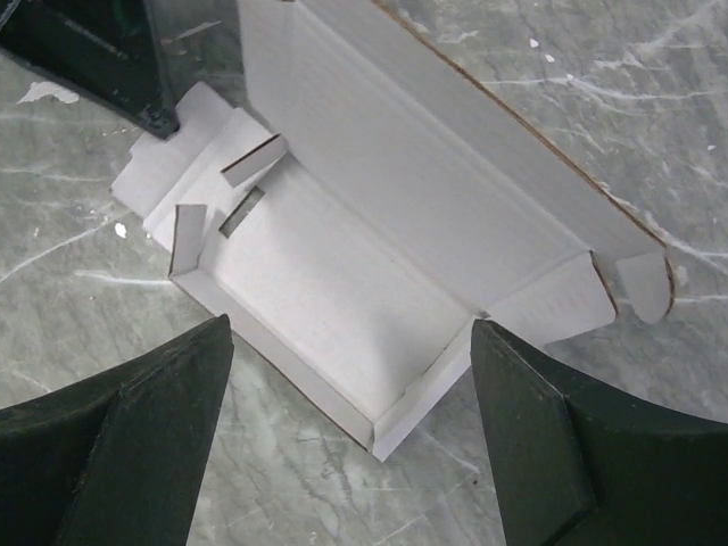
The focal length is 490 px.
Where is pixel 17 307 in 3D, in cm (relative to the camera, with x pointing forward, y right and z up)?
(25.8, -18.1, -1.8)

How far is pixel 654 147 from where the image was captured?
23.3 cm

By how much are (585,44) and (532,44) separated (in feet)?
0.082

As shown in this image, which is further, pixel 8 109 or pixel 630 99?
pixel 8 109

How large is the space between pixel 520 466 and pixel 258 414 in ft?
0.552

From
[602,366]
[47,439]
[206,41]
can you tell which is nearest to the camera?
[47,439]

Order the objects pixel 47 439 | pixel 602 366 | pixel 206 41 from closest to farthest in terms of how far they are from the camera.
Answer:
pixel 47 439 < pixel 602 366 < pixel 206 41

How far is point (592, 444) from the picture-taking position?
70 millimetres

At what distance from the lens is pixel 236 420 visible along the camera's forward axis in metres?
0.246

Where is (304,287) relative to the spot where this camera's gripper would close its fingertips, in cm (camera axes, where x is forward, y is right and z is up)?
(9.6, -2.6, 1.1)

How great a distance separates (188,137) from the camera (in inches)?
9.92

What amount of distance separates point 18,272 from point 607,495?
0.289 m

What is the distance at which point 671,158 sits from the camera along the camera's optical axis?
232 mm

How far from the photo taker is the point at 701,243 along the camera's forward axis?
0.753 feet

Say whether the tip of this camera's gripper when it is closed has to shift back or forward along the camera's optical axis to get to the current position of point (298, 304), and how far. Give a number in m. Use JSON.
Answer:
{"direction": "forward", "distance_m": 0.096}

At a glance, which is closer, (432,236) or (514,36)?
(432,236)

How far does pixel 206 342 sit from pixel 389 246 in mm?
128

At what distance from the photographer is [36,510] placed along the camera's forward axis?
2.51 inches

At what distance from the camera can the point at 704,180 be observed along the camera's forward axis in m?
0.230

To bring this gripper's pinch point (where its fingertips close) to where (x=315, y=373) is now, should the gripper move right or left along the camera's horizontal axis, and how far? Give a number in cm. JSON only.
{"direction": "left", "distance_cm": 2.0}

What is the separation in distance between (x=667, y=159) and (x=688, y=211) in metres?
0.026

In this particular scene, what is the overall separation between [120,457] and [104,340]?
0.192 m

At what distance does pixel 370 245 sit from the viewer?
9.57 inches

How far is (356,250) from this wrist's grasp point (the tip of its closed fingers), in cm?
9.8

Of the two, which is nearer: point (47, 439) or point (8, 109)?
point (47, 439)

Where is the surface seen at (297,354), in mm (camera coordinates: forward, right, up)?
(245, -33, -40)

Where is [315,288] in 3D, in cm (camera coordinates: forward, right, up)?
(24.5, -2.4, -0.8)
